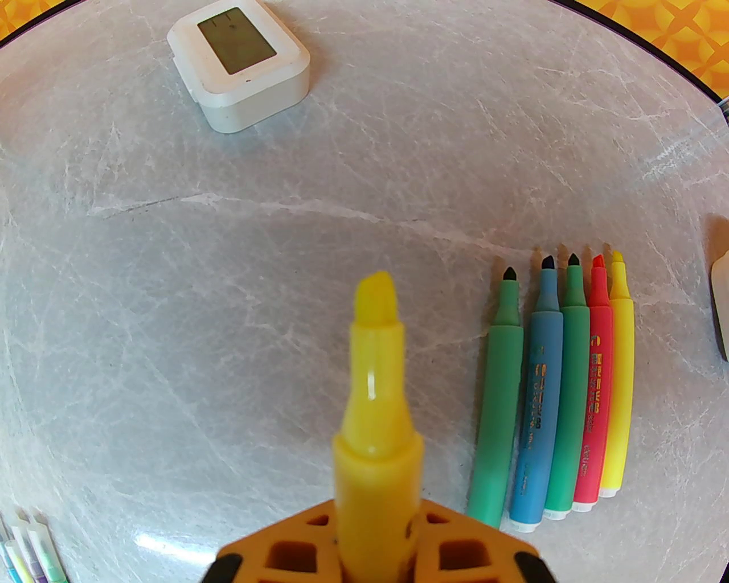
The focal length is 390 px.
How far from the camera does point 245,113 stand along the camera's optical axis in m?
0.14

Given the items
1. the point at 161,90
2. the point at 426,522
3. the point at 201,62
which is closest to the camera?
the point at 426,522

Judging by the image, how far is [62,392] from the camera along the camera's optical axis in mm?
134

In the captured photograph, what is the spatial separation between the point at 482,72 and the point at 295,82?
10.7 cm

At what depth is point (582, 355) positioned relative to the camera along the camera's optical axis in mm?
144

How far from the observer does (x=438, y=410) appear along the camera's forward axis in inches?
5.92

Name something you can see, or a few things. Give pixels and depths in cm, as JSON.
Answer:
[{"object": "bare-tipped yellow pen", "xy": [375, 370], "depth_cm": 5.7}]

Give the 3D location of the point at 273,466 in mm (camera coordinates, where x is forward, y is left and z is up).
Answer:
(141, 38, -61)

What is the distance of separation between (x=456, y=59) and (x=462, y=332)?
6.03 inches

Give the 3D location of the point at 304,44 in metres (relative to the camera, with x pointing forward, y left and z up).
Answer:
(0.167, 0.035, 0.148)

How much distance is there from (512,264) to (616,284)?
57 mm

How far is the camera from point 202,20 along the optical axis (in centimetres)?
13.7

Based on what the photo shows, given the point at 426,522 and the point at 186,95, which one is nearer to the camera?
the point at 426,522

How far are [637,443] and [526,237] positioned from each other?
0.13 m

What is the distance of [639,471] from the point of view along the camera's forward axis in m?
0.16

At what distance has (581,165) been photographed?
17.4cm

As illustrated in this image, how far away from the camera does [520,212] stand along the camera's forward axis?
16.5 cm
